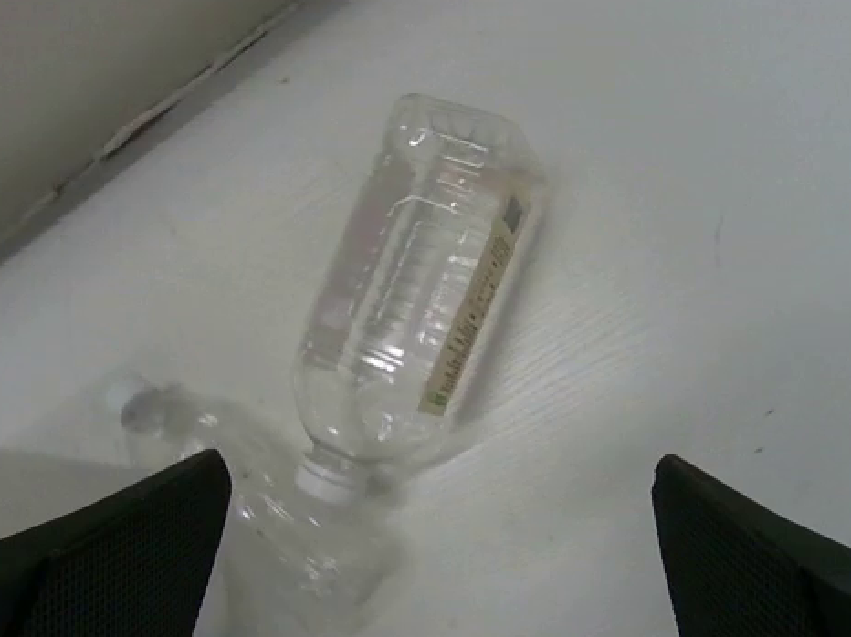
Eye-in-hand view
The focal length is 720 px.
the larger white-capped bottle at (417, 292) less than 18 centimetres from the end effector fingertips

no

